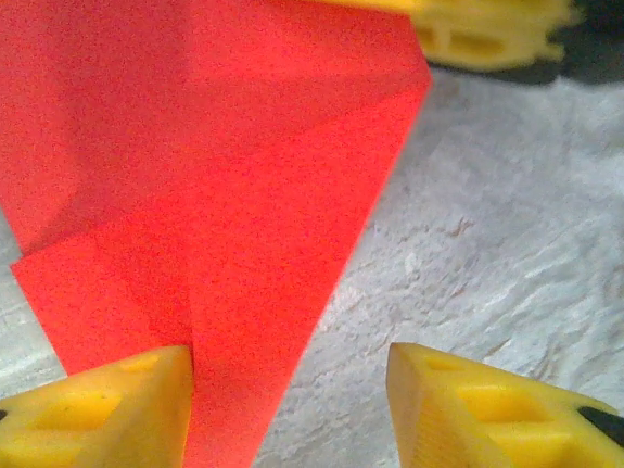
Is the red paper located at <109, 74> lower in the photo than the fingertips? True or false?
False.
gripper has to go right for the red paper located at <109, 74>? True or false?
False.
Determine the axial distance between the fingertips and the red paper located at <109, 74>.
Approximately 29 millimetres.
